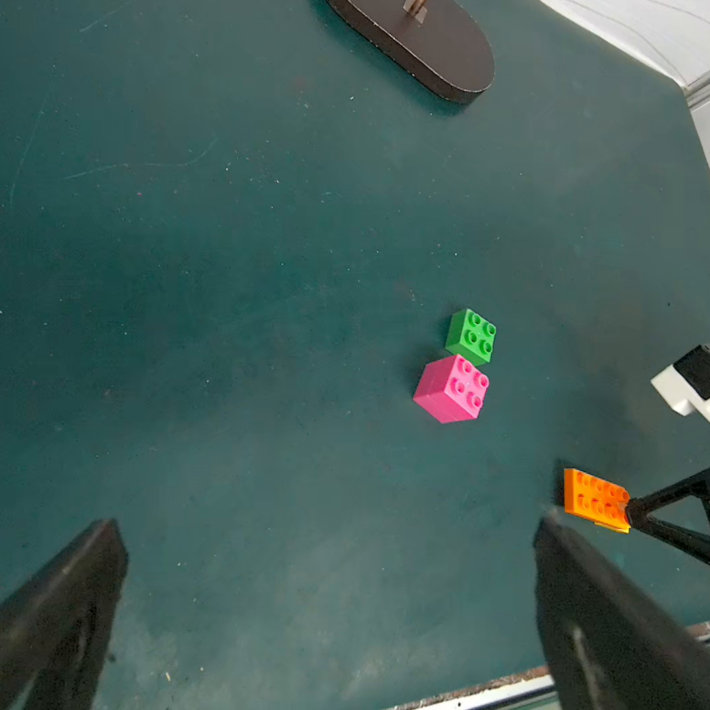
[INFO] the pink brick at 452,388 grasp width: 45 mm
[INFO] farther target (the pink brick at 452,388, the green brick at 471,335): the green brick
